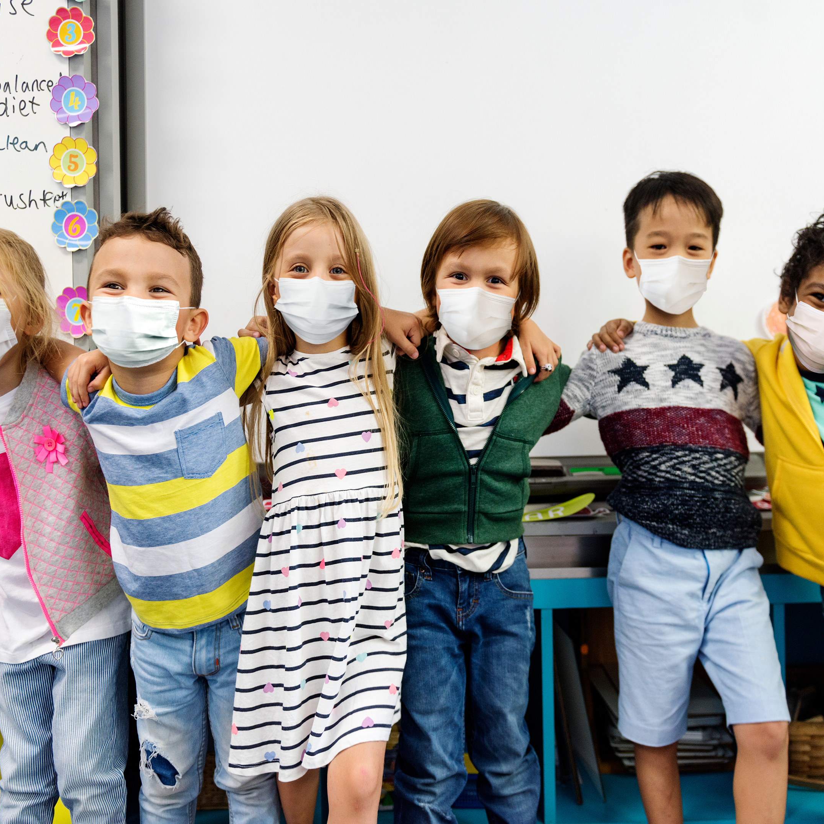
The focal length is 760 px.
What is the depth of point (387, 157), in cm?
145.4
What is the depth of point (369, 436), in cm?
103.9
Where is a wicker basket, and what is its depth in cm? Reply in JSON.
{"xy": [820, 756], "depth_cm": 133.3}
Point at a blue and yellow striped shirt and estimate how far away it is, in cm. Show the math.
Pixel: (181, 485)
Opposite edges: (179, 630), (192, 346)
Apparent size = √((192 − 179)² + (630 − 346)²) = 284 px
Physical size ≈ 36.9 cm
Depth = focal length × physical size / apparent size = 760 × 36.9 / 284 = 98.7 cm
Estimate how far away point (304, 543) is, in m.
0.990
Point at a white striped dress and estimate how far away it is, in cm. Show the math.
Pixel: (320, 580)
Opposite edges: (310, 768), (333, 353)
Apparent size = √((333 − 310)² + (768 − 353)²) = 416 px
Physical size ≈ 54.3 cm
Depth = focal length × physical size / apparent size = 760 × 54.3 / 416 = 99.2 cm
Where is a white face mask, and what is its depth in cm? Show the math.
Pixel: (135, 329)
Opposite edges: (93, 325), (175, 332)
Apparent size = √((175 − 93)² + (332 − 325)²) = 82 px
Physical size ≈ 10.4 cm
Depth = focal length × physical size / apparent size = 760 × 10.4 / 82 = 96.4 cm
